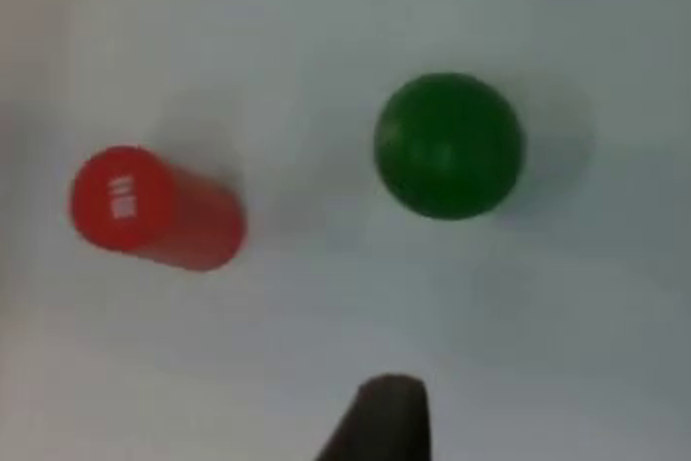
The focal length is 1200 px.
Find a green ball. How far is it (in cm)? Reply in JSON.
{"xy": [447, 146], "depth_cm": 33.5}
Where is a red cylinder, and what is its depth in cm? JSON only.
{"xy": [154, 209], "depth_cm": 32.0}
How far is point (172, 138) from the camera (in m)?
0.387
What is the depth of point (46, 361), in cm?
37.5
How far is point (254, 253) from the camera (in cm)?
37.5
